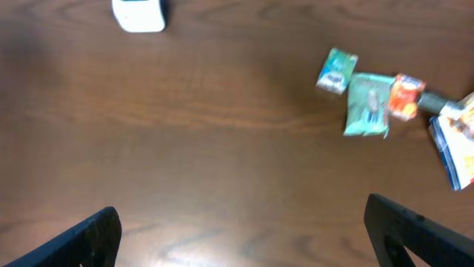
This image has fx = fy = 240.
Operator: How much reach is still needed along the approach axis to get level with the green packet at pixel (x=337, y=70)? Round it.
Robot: About 39 centimeters
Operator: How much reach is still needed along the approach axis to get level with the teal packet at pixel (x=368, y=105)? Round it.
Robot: About 34 centimeters
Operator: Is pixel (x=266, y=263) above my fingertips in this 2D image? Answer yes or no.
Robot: No
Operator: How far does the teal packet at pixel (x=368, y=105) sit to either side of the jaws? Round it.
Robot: 24 centimeters to the right
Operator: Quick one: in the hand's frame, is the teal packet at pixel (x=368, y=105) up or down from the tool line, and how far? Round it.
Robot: 6 centimeters down
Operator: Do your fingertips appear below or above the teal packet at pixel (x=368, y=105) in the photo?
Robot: Below
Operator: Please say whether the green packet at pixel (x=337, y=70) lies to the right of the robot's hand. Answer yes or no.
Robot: Yes
